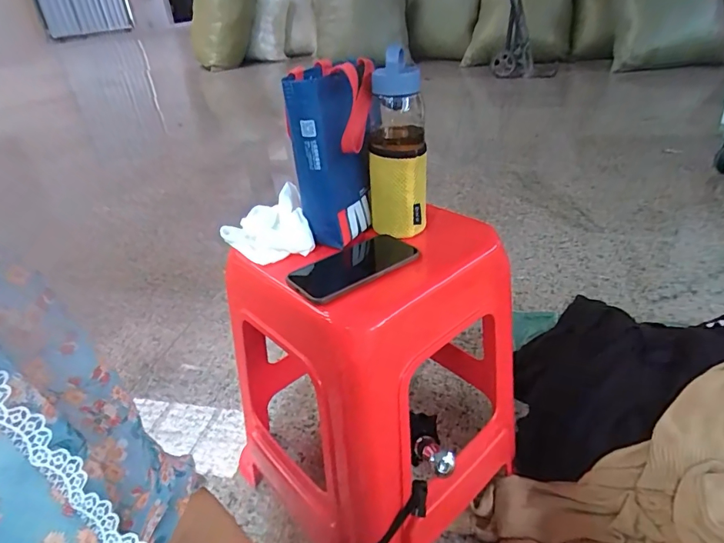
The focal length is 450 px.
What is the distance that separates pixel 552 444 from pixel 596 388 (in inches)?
5.34

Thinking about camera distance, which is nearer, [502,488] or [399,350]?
[399,350]

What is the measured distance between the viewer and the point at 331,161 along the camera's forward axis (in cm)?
54.4

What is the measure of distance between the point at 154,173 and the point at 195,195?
0.768ft

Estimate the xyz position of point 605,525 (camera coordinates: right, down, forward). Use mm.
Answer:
(366, 381, 675)

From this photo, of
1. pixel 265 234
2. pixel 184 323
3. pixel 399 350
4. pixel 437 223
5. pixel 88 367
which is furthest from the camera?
pixel 184 323

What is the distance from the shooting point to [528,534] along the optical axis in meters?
0.714

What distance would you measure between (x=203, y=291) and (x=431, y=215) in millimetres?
924

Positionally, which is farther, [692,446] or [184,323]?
[184,323]

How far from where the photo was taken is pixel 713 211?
1.473 m

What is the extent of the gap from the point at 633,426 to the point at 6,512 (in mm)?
861

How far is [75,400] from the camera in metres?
0.229

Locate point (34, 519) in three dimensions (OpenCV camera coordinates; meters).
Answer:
(-0.132, 0.100, 0.182)

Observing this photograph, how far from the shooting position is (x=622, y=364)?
80.2 cm

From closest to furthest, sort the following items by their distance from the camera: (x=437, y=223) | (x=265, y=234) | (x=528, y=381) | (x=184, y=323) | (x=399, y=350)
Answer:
1. (x=399, y=350)
2. (x=265, y=234)
3. (x=437, y=223)
4. (x=528, y=381)
5. (x=184, y=323)

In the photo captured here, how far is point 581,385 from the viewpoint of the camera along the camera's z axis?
856 millimetres

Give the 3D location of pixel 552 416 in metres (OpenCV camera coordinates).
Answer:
(0.372, 0.284, 0.882)

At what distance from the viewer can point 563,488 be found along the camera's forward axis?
0.735 metres

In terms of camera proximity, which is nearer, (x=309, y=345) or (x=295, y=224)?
(x=309, y=345)

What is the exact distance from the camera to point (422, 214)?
0.600m

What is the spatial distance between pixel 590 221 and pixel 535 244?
0.686ft

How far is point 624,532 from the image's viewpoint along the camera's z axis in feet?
2.167

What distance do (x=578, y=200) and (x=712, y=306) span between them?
64.1cm
